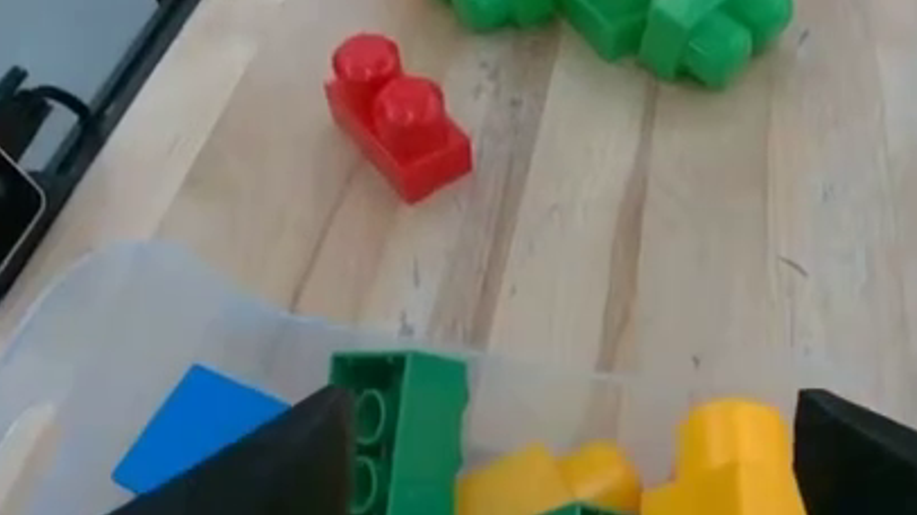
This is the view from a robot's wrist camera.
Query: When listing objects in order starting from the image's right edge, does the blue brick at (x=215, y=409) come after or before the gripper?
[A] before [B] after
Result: B
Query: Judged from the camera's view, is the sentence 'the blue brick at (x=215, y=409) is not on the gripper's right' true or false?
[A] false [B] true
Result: B
